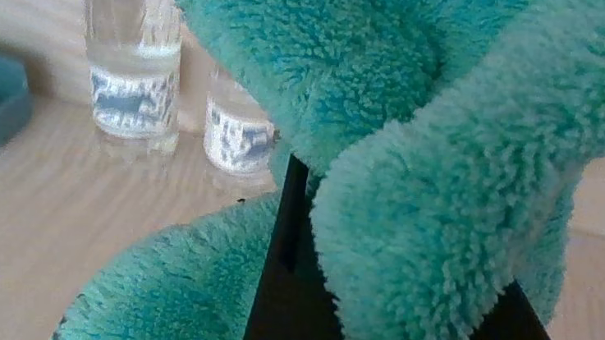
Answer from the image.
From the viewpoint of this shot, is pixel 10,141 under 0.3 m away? No
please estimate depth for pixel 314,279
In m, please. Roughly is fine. 0.08 m from the camera.
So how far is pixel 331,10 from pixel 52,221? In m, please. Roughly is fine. approx 0.34 m
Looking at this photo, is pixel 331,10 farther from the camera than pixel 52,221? No
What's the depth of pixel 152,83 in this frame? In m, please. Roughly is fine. The depth is 0.37 m.
